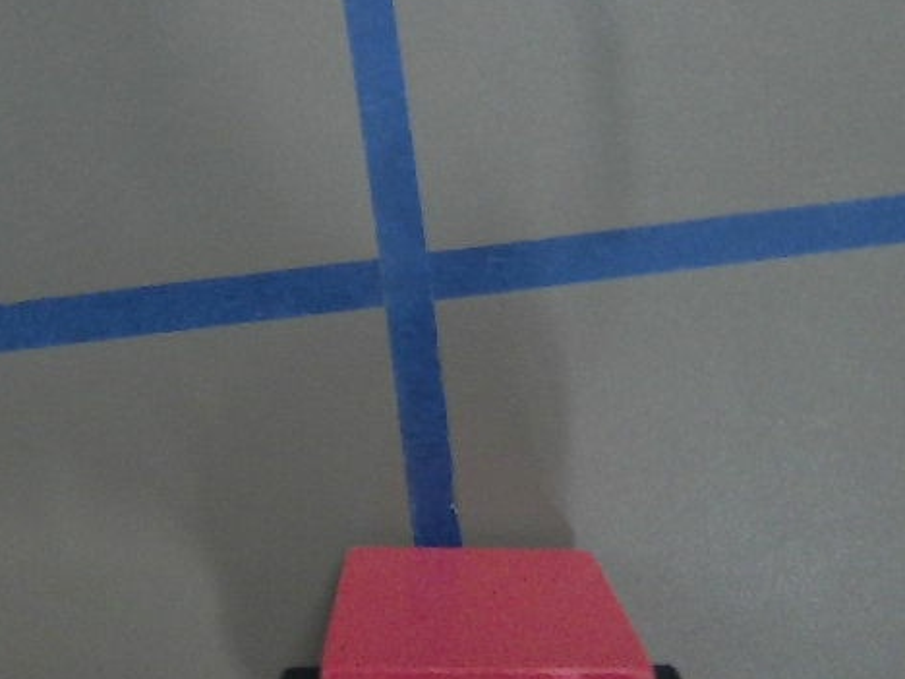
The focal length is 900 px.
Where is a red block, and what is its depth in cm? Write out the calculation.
Location: (426, 618)
Endpoints: (331, 617), (625, 617)
Size in pixels = 625 − 331 = 294 px
Real size ≈ 5.1 cm
Distance = focal length × real size ÷ size in pixels = 900 × 5.1 ÷ 294 = 15.6 cm
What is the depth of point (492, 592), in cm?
16.3
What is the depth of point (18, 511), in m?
0.190
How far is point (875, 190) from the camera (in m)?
0.185
